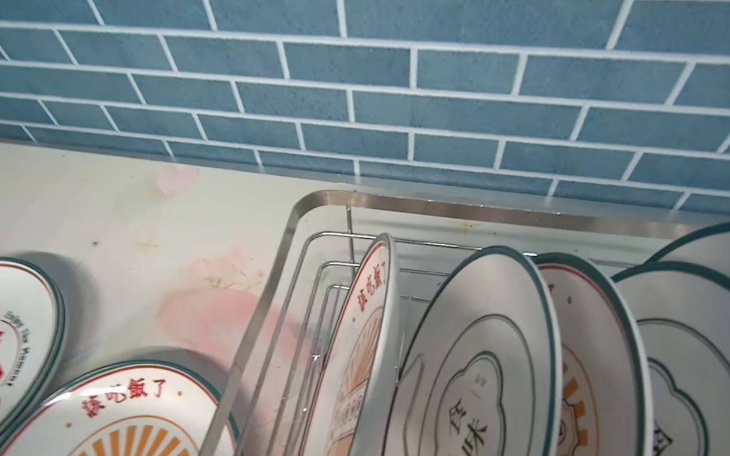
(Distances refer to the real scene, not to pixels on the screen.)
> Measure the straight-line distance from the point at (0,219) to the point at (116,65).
~217 mm
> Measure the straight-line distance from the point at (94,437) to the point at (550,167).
~481 mm
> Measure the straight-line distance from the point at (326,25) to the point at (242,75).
~109 mm
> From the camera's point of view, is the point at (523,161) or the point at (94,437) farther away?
the point at (523,161)
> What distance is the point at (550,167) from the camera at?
~443 mm
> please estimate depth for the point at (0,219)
~476 mm
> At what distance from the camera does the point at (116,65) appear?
~473 mm
